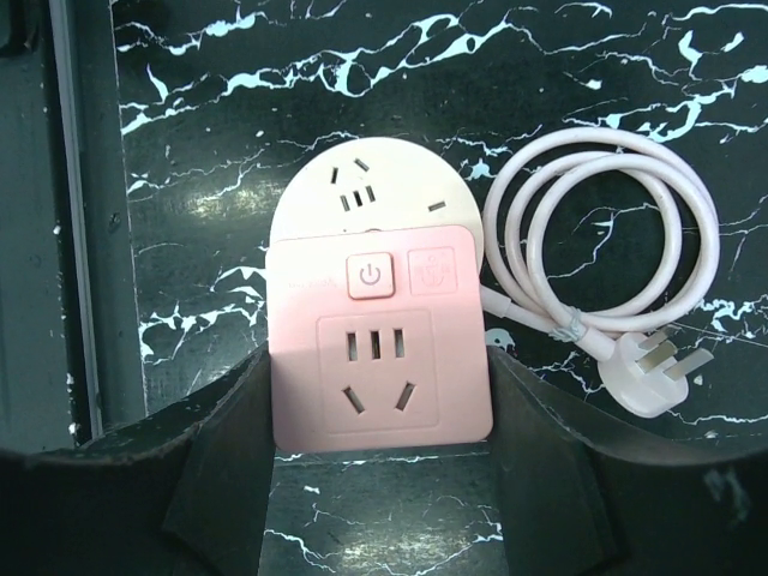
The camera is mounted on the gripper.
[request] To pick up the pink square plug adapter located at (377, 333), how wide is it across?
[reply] 0.058 meters
